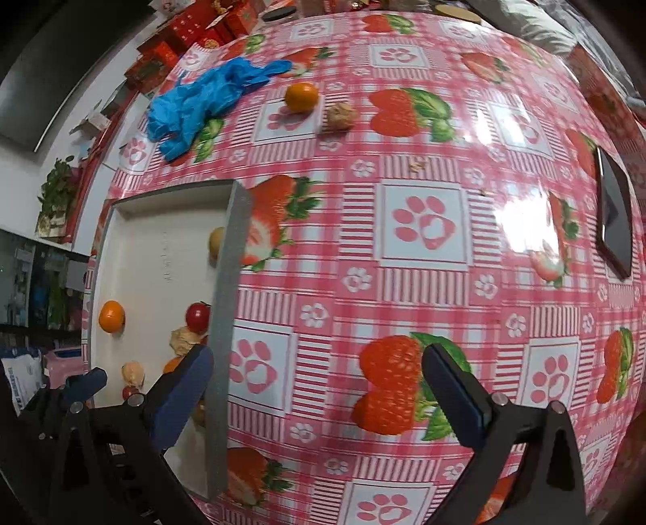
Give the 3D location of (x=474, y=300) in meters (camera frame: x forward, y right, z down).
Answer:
(0.152, 0.113, 0.017)

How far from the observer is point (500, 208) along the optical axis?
15.6cm

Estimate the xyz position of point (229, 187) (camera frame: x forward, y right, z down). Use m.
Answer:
(0.188, -0.073, -0.073)

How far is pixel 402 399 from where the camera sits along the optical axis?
0.15 m

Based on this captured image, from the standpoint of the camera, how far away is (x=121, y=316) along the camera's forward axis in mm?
215

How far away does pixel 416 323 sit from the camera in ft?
0.53

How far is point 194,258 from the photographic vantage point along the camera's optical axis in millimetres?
212

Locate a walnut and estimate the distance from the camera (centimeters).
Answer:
(341,116), 18.2 centimeters

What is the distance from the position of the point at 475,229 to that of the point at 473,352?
0.299ft

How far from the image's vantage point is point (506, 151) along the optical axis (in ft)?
0.52

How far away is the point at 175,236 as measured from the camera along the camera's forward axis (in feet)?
0.73

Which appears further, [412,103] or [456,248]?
[412,103]

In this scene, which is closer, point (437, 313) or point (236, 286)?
point (437, 313)

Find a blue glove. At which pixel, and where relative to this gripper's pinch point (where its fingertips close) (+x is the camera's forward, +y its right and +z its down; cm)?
[202, 101], offset (8.9, -13.8, -24.5)

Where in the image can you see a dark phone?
(614,218)

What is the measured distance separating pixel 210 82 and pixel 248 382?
0.36 metres

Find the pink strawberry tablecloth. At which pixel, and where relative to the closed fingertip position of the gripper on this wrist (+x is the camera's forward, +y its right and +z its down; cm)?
[424,226], offset (4.1, 7.9, -7.3)

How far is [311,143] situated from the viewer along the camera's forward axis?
0.682 ft

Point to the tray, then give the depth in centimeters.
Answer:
(230, 283), 18.5 centimeters

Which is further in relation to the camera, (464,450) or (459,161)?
(459,161)

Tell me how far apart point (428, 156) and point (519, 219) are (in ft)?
0.31

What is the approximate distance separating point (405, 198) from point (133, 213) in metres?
0.31
